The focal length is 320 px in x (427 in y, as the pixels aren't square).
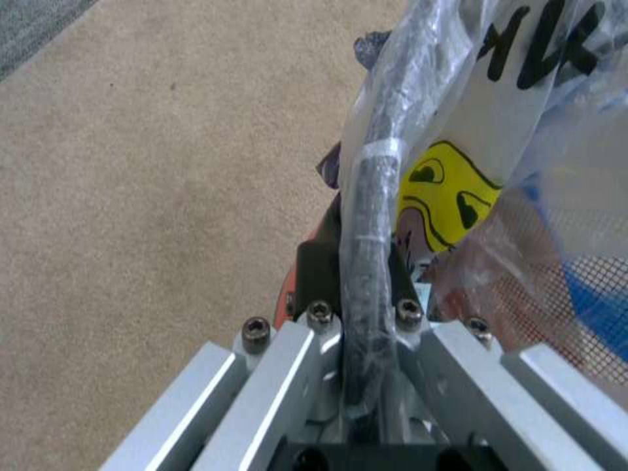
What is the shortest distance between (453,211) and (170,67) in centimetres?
47.0

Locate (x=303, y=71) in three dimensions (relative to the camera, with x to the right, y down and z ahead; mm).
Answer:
(-16, -210, 546)

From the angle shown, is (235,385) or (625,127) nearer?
(235,385)

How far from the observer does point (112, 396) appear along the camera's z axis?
0.345m

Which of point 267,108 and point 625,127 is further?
point 267,108

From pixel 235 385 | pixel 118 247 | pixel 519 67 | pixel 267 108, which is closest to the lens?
pixel 235 385

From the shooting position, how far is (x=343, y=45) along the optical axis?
0.586 metres

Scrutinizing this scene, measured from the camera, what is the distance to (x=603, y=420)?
0.061 meters

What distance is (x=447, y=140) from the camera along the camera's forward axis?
0.533 ft

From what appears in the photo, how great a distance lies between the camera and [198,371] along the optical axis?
76mm

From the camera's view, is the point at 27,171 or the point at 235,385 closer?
the point at 235,385

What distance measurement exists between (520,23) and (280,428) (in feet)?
0.459

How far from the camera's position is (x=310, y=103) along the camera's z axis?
52.9 centimetres

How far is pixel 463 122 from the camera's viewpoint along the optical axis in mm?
153

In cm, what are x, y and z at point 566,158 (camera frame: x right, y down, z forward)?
(13.0, -3.0, 16.3)

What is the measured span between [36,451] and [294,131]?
42.1 cm

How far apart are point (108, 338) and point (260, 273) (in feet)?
0.595

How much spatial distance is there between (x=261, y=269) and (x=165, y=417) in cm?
36.4

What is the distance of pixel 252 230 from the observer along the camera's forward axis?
44.0 cm

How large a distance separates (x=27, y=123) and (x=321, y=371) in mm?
524

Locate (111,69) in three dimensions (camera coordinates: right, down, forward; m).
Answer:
(-0.300, -0.186, 0.471)

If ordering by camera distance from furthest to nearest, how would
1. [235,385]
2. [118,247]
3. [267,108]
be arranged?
[267,108]
[118,247]
[235,385]

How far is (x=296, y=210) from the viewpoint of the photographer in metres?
0.464
